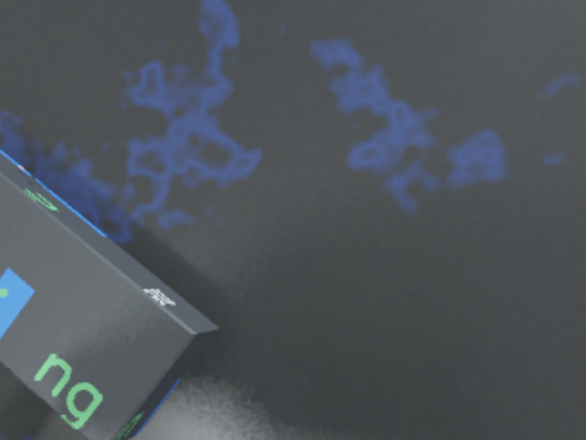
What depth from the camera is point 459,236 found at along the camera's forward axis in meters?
0.197

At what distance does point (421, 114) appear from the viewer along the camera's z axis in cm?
20.1

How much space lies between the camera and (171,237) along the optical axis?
205 mm

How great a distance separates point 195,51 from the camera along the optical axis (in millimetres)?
210

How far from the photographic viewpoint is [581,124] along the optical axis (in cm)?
19.7

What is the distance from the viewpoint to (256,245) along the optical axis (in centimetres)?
20.2

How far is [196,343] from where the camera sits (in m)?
0.182
